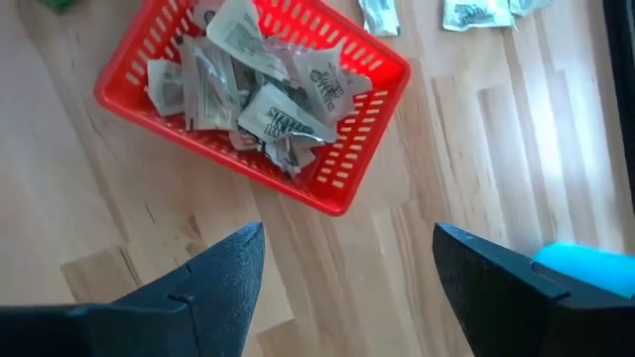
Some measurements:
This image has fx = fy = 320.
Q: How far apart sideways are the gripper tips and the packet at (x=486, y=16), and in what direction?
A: 5.5 in right
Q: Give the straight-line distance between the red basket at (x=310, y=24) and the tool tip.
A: roughly 6.3 in
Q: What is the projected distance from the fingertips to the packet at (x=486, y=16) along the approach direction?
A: roughly 9.2 in
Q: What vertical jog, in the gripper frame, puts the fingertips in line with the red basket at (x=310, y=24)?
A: 3.0 in up
